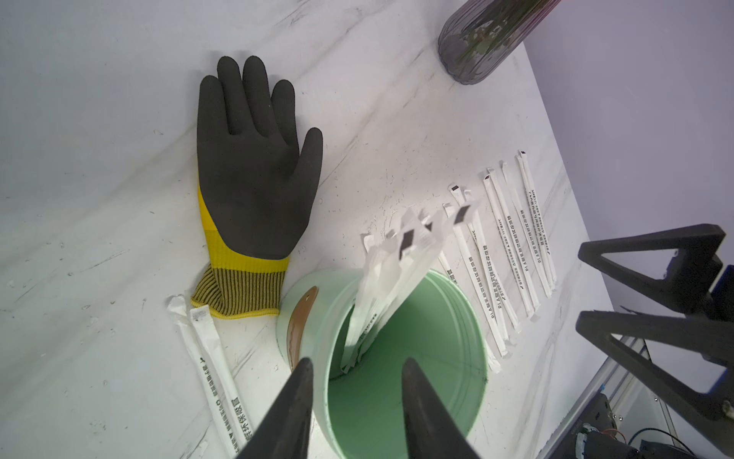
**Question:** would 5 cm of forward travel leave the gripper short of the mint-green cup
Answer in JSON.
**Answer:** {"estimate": true}

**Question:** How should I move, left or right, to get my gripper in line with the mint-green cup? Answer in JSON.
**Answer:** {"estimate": "right"}

